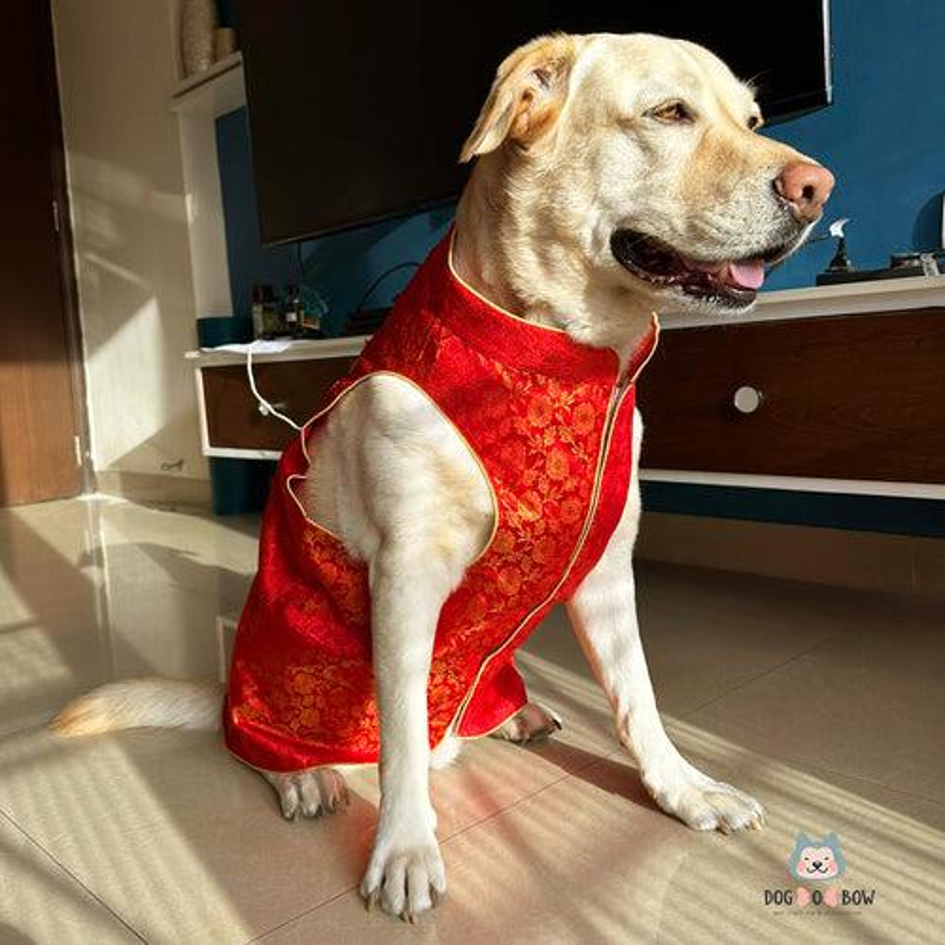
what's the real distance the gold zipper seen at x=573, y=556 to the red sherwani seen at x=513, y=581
58 mm

